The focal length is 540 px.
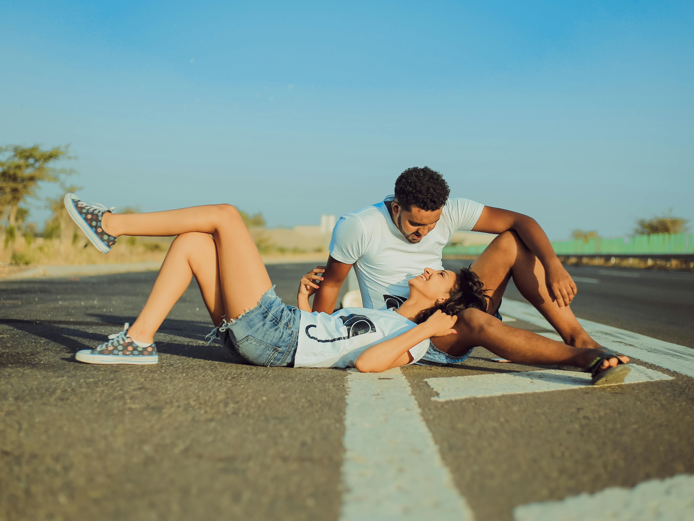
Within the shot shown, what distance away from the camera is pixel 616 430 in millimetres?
2018

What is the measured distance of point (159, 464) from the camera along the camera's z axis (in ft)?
5.41

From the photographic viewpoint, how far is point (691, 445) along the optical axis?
187 cm

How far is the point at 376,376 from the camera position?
2.92 meters

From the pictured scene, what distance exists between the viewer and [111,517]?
1.34m

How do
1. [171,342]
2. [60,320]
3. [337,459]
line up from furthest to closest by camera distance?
[60,320]
[171,342]
[337,459]

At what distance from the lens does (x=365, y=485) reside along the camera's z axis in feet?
4.95

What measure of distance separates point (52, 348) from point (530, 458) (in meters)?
3.25

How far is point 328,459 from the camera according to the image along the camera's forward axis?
1.69m

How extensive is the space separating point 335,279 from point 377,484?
2257mm

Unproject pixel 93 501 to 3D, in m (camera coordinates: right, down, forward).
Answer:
(-0.66, 0.62, 1.42)

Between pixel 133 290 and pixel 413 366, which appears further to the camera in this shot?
pixel 133 290

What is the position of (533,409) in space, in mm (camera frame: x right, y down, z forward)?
(789, 629, 2286)

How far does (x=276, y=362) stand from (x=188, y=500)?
1.67m

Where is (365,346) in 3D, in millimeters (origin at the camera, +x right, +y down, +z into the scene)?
(102, 480, 3016)

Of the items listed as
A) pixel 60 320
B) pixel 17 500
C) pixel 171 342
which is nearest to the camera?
pixel 17 500

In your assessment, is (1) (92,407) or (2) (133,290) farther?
(2) (133,290)

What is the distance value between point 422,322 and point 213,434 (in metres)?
1.54

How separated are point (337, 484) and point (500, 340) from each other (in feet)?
5.37

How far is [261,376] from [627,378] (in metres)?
1.97

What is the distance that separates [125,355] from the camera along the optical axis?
10.2 feet

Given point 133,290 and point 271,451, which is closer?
point 271,451

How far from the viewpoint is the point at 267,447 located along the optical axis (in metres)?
1.79
